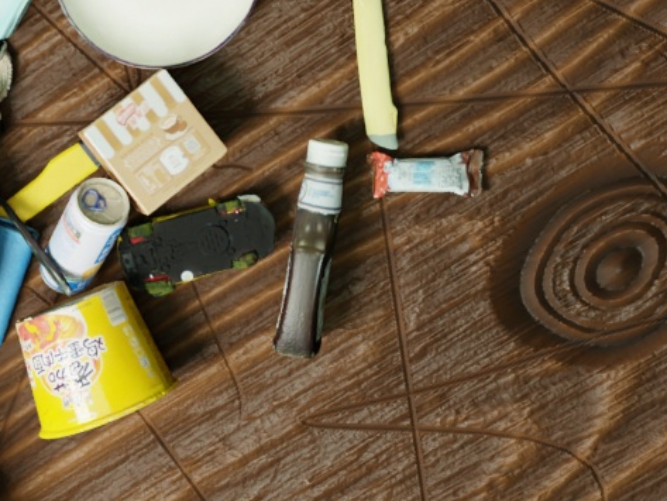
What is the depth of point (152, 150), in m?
1.131
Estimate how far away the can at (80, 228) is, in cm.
117.7
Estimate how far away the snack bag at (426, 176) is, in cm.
118.0
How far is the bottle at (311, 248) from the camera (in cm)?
117.6
